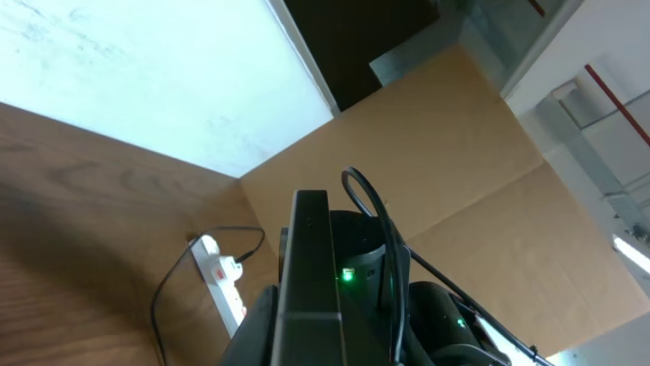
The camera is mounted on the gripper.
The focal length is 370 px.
Operator: Is the spot at (54, 176) nearer to the point the photo was taken from than the spot at (438, 329)?
A) Yes
B) No
Robot: B
Operator: What's the range from the camera to the spot at (618, 53)?
A) 48.5 inches
B) 350.5 inches
C) 93.8 inches
D) 181.3 inches
Robot: C
Operator: I'm trying to tell which is farther from the camera, the spot at (99, 102) or the spot at (43, 190).
A) the spot at (99, 102)
B) the spot at (43, 190)
Robot: A
Operator: Measure the straight-line distance from the spot at (99, 102) to the spot at (438, 329).
A) 21.9 inches
B) 39.7 inches
Robot: A
Operator: Depth reading at the spot at (105, 70)?
A) 19.6 inches
B) 13.8 inches
Robot: A
Operator: Give an estimate of the distance between the spot at (43, 190) and the spot at (618, 53).
A) 120.6 inches
B) 75.4 inches
Robot: A
Operator: Along the viewing direction, how far away is the spot at (426, 203)?
A) 11.4 inches
B) 25.9 inches
C) 17.2 inches
D) 39.1 inches
Robot: D
